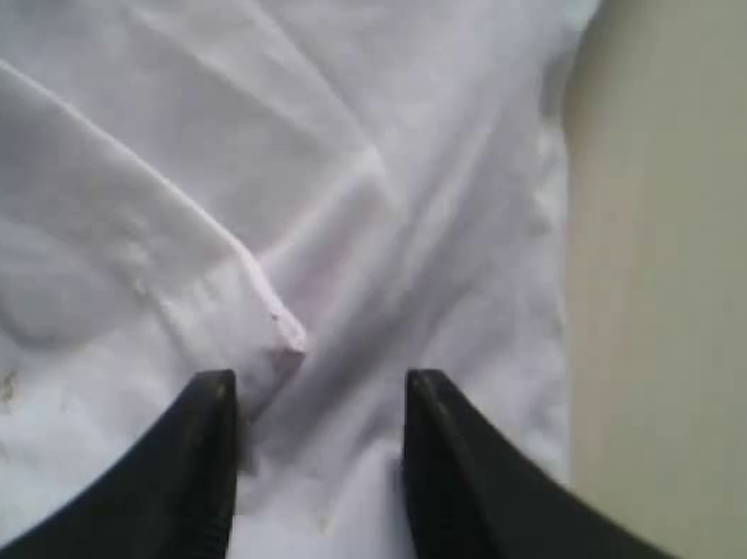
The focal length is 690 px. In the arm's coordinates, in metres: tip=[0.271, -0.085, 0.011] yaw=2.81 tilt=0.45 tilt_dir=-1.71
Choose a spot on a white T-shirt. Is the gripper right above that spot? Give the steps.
White T-shirt: pixel (165, 154)
Spot straight below the gripper: (328, 412)
Gap right in the picture ≈ -0.031 m
Gap up in the picture ≈ 0.048 m
Picture right, in the arm's axes = (cos(yaw), sin(yaw)) = (cos(2.81), sin(2.81)) = (-0.946, 0.326)
Picture up, in the arm's axes = (-sin(yaw), cos(yaw)) = (-0.326, -0.946)
Move = gap right * picture right + gap up * picture up = -0.031 * (-0.946, 0.326) + 0.048 * (-0.326, -0.946) = (0.014, -0.056) m
Target = tip + move = (0.271, -0.085) + (0.014, -0.056) = (0.285, -0.141) m
Distance to move = sqrt(0.014^2 + (-0.056)^2) = 0.058 m
Lined up (within 0.02 m)? 0.058 >= 0.02, so no
